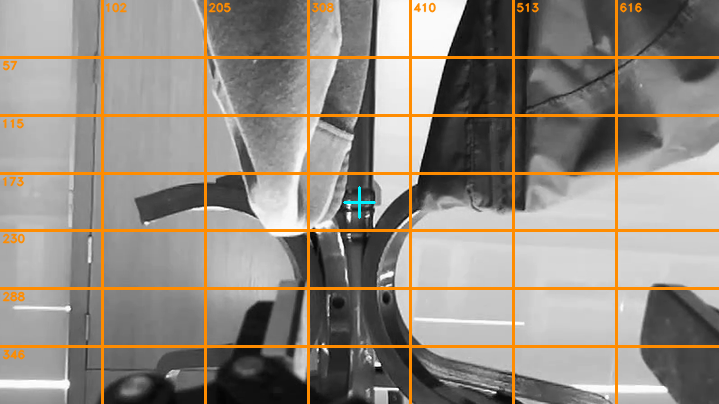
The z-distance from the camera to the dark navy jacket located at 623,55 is 0.31 m.
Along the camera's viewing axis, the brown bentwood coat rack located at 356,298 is 0.43 m out.
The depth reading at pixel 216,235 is 2.39 m.
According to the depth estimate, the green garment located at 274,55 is 0.20 m from the camera.
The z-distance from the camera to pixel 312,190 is 0.27 m.
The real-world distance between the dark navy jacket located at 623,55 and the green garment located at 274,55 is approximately 0.19 m.
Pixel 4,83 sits 2.25 m from the camera.
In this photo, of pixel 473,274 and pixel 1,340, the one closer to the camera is pixel 1,340.
